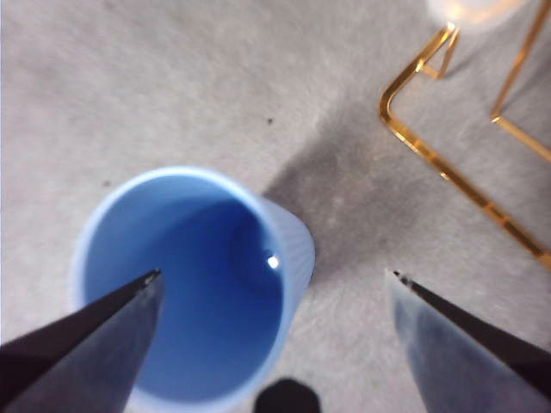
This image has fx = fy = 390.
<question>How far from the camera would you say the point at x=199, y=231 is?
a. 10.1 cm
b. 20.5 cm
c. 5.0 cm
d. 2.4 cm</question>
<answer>b</answer>
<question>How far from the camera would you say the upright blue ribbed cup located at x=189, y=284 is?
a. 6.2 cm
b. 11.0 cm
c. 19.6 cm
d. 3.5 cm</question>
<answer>c</answer>
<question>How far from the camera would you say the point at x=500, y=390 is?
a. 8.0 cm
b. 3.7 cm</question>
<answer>a</answer>
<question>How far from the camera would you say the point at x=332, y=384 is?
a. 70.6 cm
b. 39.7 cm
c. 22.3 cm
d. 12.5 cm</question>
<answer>c</answer>
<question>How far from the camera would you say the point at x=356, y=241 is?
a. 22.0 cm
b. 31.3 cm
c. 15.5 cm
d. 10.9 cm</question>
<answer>a</answer>
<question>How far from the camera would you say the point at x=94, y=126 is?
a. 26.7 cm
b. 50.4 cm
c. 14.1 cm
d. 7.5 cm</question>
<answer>a</answer>
